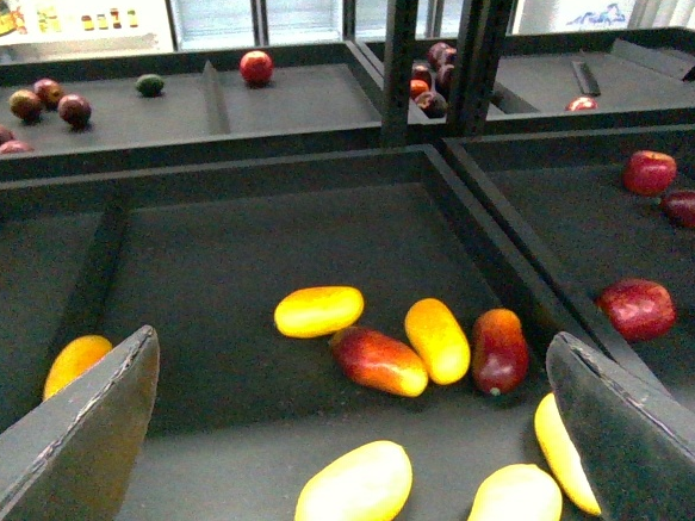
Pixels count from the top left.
Q1. After a 35 cm push forward along its pointing axis, is the end effector still shy of the mango at pixel (365, 485)? Write 1 for yes and 0 for no.
A1. 0

Q2. Does the end effector need a leftward or rightward shift to align with the mango at pixel (365, 485)? Tell me briefly.
A2. The mango at pixel (365, 485) is positioned to the gripper's right.

